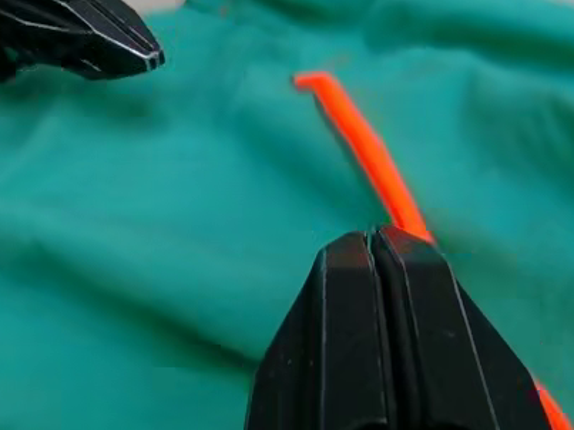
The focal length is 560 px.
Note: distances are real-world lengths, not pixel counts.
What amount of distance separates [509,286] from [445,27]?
11.9 centimetres

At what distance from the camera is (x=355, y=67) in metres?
0.201

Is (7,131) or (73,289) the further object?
(7,131)

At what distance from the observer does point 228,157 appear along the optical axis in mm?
186

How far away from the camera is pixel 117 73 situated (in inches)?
8.06

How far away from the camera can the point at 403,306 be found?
68 mm

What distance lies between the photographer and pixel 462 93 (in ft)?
0.555

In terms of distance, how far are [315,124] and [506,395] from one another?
12.5 cm

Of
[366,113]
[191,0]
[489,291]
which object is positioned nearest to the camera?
[489,291]

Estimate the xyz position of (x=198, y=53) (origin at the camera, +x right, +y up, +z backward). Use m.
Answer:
(-0.036, 0.068, -0.241)

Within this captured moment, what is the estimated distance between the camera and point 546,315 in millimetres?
110

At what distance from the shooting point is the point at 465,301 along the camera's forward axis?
7.0 centimetres

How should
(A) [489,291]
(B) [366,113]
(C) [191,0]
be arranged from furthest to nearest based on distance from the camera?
(C) [191,0], (B) [366,113], (A) [489,291]

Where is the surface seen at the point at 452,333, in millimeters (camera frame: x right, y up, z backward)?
(19, -14, -64)

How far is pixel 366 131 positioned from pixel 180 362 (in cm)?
7.9

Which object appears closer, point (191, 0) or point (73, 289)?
point (73, 289)

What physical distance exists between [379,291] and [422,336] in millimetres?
10

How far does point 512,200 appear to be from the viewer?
0.134 metres

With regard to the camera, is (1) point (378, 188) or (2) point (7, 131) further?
(2) point (7, 131)

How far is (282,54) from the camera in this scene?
0.718 ft

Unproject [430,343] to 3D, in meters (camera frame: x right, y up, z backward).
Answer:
(0.016, -0.015, -0.062)

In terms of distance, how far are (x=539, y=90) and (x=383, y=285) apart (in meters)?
0.109
